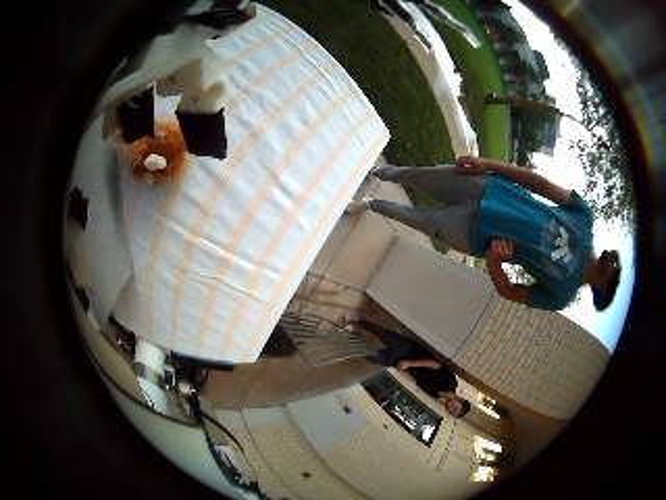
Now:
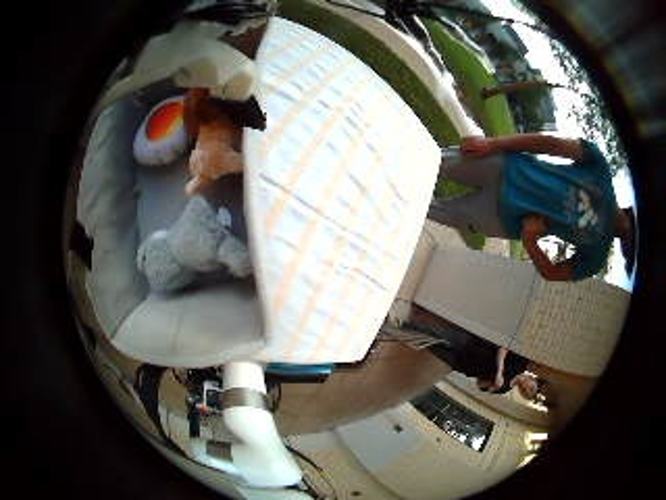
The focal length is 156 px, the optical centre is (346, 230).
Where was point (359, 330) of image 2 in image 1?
[238, 337]
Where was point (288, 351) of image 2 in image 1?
[173, 339]
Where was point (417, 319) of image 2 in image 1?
[365, 310]
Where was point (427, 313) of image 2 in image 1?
[377, 306]
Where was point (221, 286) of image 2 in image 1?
out of view
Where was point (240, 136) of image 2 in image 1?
moved
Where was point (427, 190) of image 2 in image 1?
[347, 184]
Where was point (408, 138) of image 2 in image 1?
[325, 108]
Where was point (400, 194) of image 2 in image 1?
[288, 188]
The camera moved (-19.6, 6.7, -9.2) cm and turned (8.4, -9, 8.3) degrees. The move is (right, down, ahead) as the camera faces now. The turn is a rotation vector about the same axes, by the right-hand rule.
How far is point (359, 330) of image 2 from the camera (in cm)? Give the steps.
In image 1: (238, 337)
Lens distortion: too large to triangulate
Depth by eye ~ 34.8 cm
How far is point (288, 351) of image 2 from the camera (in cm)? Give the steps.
In image 1: (173, 339)
Lens distortion: too large to triangulate
Depth by eye ~ 26.4 cm
